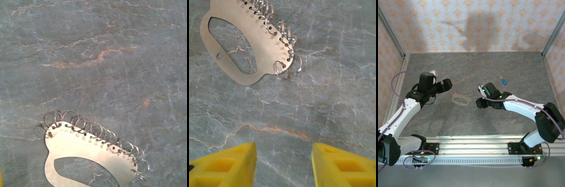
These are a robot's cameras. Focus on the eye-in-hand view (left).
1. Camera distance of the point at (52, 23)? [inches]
Close to 12.0 in.
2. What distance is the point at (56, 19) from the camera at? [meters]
Somewhere near 0.310 m.
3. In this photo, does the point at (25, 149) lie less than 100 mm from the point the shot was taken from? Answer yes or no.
no
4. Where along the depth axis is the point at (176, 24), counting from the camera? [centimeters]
Approximately 45.8 cm.
